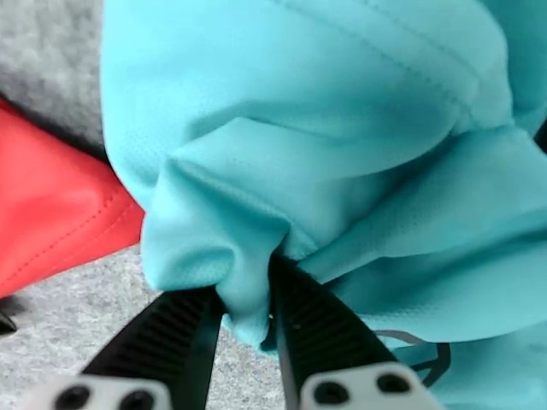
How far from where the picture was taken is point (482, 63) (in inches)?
3.61

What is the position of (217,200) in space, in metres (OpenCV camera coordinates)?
(-0.012, 0.000, 0.104)

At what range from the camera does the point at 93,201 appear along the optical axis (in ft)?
0.353

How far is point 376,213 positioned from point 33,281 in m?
0.108

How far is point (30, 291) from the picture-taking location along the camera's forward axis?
0.151 meters

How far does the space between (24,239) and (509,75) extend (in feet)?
0.452

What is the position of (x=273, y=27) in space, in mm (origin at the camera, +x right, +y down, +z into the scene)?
(2, -39, 89)

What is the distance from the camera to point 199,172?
4.02 inches

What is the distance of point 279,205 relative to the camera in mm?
110

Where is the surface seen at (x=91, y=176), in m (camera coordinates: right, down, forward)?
(-0.046, -0.006, 0.105)

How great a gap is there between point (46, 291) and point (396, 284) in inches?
5.10

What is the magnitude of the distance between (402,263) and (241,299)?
0.173ft

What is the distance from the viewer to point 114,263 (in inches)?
5.65

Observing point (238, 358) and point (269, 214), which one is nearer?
point (269, 214)

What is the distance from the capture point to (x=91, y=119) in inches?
4.40

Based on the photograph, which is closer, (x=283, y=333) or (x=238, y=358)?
(x=283, y=333)

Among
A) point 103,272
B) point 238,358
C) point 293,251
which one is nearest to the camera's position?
point 293,251

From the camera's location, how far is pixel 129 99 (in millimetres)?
97

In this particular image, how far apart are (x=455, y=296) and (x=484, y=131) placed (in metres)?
0.049

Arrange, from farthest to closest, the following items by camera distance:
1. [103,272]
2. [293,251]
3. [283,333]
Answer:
1. [103,272]
2. [293,251]
3. [283,333]

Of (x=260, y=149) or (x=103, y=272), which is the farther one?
(x=103, y=272)

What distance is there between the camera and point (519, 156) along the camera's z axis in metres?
0.100

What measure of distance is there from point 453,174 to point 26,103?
118mm
